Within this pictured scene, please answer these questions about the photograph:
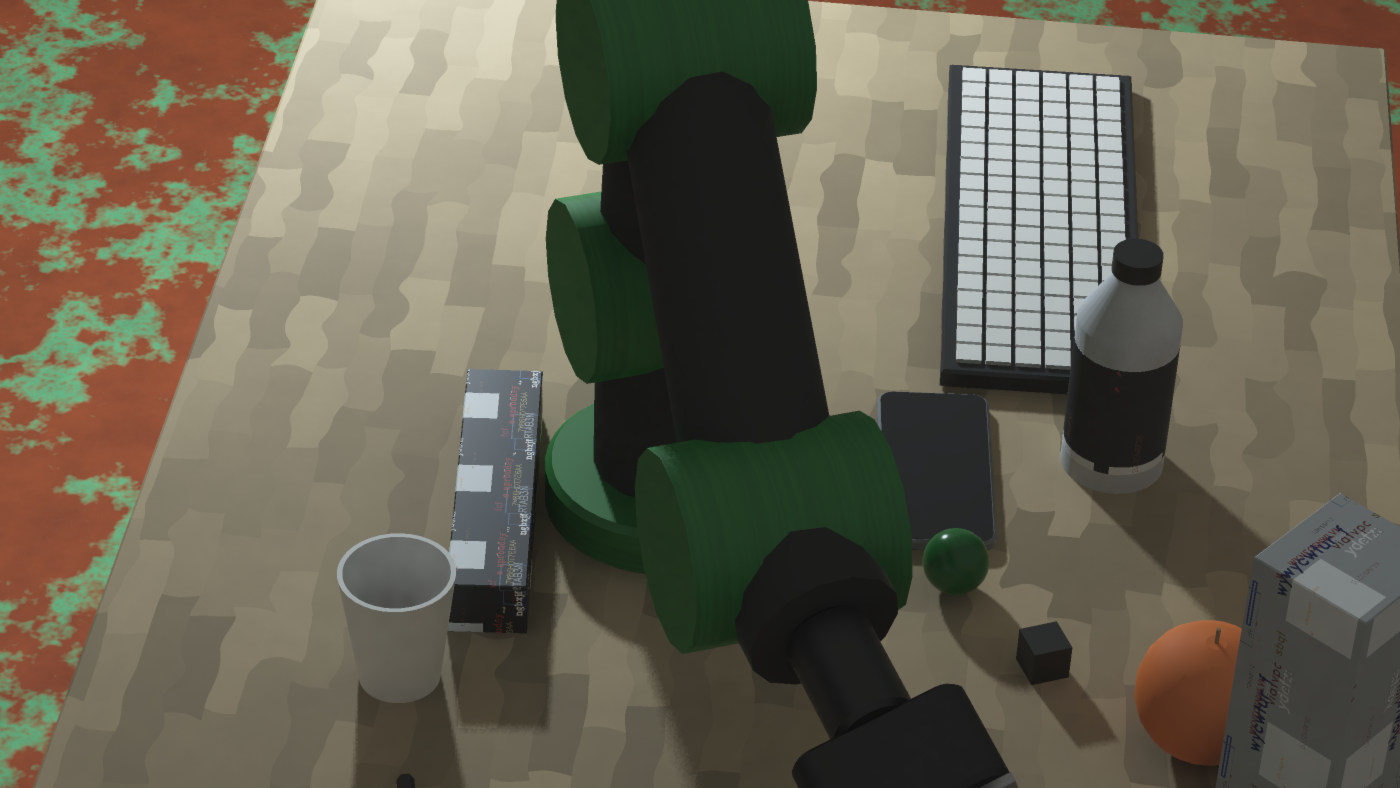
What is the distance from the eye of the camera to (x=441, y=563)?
6.759ft

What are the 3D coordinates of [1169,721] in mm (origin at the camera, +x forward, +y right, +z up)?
(2014, 261, -182)

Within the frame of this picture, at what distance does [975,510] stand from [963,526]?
17mm

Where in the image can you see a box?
[496,501]

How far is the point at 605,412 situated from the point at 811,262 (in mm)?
317

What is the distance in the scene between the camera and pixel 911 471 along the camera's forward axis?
2.236 metres

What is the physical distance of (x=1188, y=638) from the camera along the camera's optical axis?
79.70 inches

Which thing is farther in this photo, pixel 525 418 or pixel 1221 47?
pixel 1221 47

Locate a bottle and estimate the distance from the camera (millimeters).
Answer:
(1122,375), 2181 millimeters

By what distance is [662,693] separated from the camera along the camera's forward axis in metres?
2.086

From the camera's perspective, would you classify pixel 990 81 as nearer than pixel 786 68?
No

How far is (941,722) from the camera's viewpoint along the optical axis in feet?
5.875

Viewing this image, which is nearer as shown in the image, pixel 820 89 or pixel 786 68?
pixel 786 68

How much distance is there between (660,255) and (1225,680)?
39.7 cm

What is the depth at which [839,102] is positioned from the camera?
2.568 metres

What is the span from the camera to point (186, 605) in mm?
2133

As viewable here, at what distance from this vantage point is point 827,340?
7.714 feet

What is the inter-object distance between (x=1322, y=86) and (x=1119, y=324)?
0.510m

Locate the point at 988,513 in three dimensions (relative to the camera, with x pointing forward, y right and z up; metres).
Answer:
(2.207, 0.176, -0.073)
